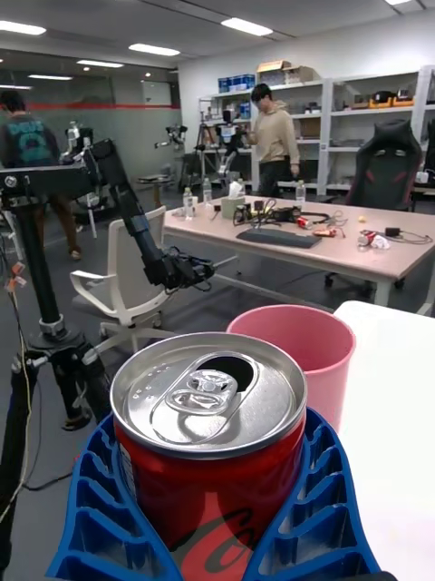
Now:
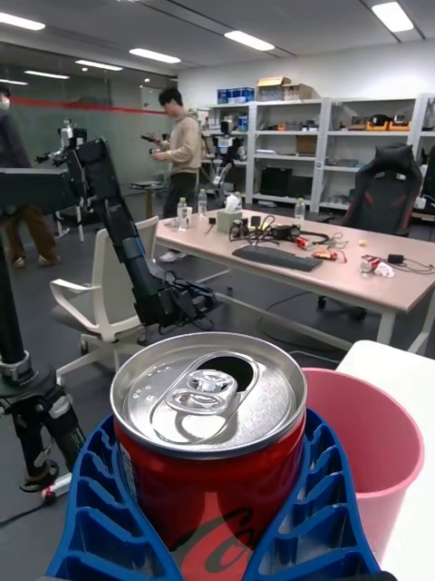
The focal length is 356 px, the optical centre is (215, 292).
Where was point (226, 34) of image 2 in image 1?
[223, 23]
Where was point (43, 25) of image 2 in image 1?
[44, 30]
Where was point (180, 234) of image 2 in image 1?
[187, 222]
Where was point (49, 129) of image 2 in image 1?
[55, 131]
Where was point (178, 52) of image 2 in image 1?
[177, 44]
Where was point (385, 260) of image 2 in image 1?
[382, 233]
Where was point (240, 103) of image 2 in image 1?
[241, 90]
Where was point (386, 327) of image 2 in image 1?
[382, 295]
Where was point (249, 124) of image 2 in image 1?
[252, 111]
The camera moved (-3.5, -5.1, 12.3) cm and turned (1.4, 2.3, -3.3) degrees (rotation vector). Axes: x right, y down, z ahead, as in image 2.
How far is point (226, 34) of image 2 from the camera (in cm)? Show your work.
In image 1: (223, 23)
Lens distortion: small
With the camera's turn undone = (223, 23) rotated by (-1.4, -2.3, 3.3) degrees = (224, 37)
Parallax in y = 37 - 34 = 3 px, too small to triangulate
Depth ≈ 539.5 cm
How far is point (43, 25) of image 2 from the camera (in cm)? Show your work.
In image 1: (44, 30)
Lens distortion: small
With the camera's turn undone = (44, 30) rotated by (-1.4, -2.3, 3.3) degrees = (45, 29)
Parallax in y = 29 - 25 = 4 px, too small to triangulate
Depth ≈ 504.6 cm
